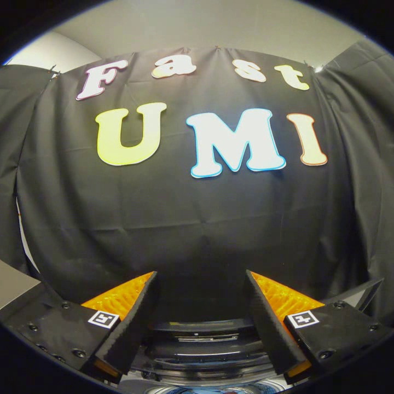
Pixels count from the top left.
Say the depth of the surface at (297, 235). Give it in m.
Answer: Approximately 0.640 meters.
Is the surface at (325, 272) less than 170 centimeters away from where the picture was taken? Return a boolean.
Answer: true
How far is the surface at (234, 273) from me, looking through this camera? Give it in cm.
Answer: That's 62.3 centimeters.
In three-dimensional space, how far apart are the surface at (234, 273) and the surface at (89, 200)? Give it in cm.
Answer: I'd say 67.2 centimeters.
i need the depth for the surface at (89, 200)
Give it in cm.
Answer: About 64.7 centimeters from the camera.
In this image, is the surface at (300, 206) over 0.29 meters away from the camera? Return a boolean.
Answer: true
